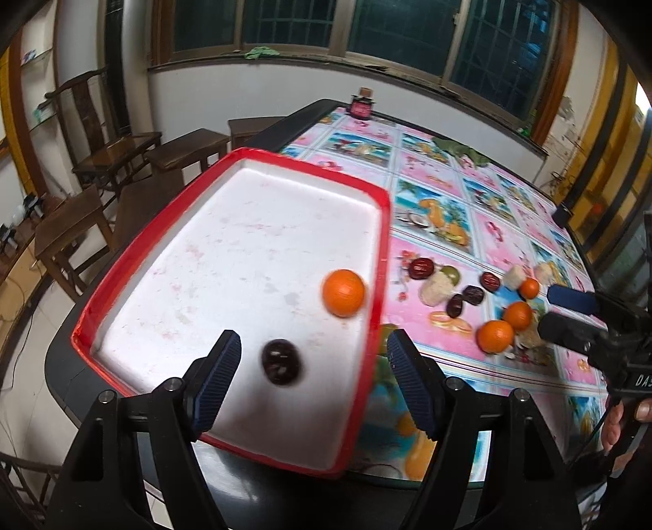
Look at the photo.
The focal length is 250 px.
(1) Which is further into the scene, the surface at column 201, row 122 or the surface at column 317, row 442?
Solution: The surface at column 201, row 122
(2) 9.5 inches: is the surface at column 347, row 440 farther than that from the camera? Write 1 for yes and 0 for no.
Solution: 0
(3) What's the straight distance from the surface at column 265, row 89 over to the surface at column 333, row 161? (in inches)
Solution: ~49.7 inches
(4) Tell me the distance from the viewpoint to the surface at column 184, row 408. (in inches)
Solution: ~2.5 inches
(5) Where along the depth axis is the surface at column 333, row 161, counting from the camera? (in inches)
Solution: ~15.2 inches
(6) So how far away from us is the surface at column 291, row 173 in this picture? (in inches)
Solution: ~12.1 inches
